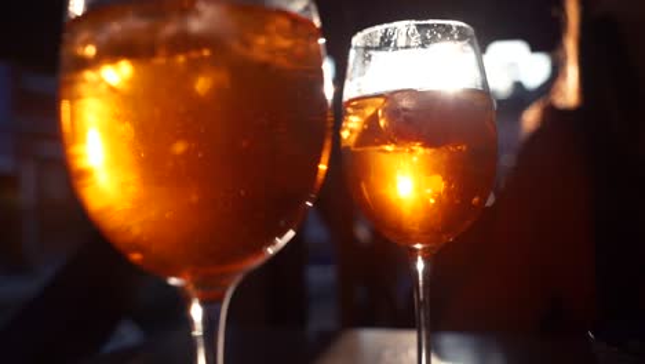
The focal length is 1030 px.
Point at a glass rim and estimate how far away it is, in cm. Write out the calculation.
Position in the image: (404, 24)
Opposite edges: (352, 36), (472, 26)
Span in the image = √((472 - 352)² + (36 - 26)²) = 120 px
Real span ≈ 6.1 cm
Distance from the camera = focal length × real span / span in the image = 1030 × 6.1 / 120 = 52.4 cm
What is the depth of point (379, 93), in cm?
50.9
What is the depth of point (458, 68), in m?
0.505
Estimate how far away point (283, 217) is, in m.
0.382
